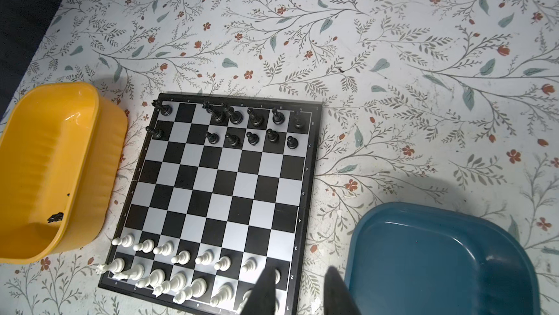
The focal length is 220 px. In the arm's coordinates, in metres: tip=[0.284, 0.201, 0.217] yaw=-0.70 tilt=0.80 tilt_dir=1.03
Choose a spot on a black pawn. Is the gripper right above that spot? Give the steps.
Black pawn: at (251, 137)
Going straight down, the gripper lands at: (323, 248)
Error right in the picture ≈ -0.093 m
Error up in the picture ≈ 0.138 m
Picture right, in the arm's axes = (cos(yaw), sin(yaw)) = (cos(-0.70), sin(-0.70)) = (0.765, -0.644)
Picture up, in the arm's axes = (-sin(yaw), cos(yaw)) = (0.644, 0.765)
Move = error right * picture right + error up * picture up = -0.093 * (0.765, -0.644) + 0.138 * (0.644, 0.765) = (0.018, 0.165) m
Goal = tip + move = (0.284, 0.201) + (0.018, 0.165) = (0.302, 0.366) m
Length of the move = sqrt(0.018^2 + 0.165^2) = 0.166 m
Lined up (within 0.02 m)? 0.166 >= 0.02, so no
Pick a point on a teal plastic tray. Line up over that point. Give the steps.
Teal plastic tray: at (440, 279)
Going straight down, the gripper lands at: (323, 248)
Error right in the picture ≈ 0.138 m
Error up in the picture ≈ -0.032 m
Picture right, in the arm's axes = (cos(yaw), sin(yaw)) = (cos(-0.70), sin(-0.70)) = (0.765, -0.644)
Picture up, in the arm's axes = (-sin(yaw), cos(yaw)) = (0.644, 0.765)
Move = error right * picture right + error up * picture up = 0.138 * (0.765, -0.644) + (-0.032) * (0.644, 0.765) = (0.085, -0.113) m
Goal = tip + move = (0.284, 0.201) + (0.085, -0.113) = (0.369, 0.088) m
Length of the move = sqrt(0.085^2 + (-0.113)^2) = 0.141 m
Lined up before the move (within 0.02 m)? 0.141 >= 0.02, so no
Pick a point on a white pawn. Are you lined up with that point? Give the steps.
White pawn: at (182, 257)
Going straight down, the gripper lands at: (323, 248)
Error right in the picture ≈ -0.183 m
Error up in the picture ≈ -0.011 m
Picture right, in the arm's axes = (cos(yaw), sin(yaw)) = (cos(-0.70), sin(-0.70)) = (0.765, -0.644)
Picture up, in the arm's axes = (-sin(yaw), cos(yaw)) = (0.644, 0.765)
Move = error right * picture right + error up * picture up = -0.183 * (0.765, -0.644) + (-0.011) * (0.644, 0.765) = (-0.147, 0.109) m
Goal = tip + move = (0.284, 0.201) + (-0.147, 0.109) = (0.137, 0.310) m
Length of the move = sqrt((-0.147)^2 + 0.109^2) = 0.183 m
Lined up (within 0.02 m)? 0.183 >= 0.02, so no
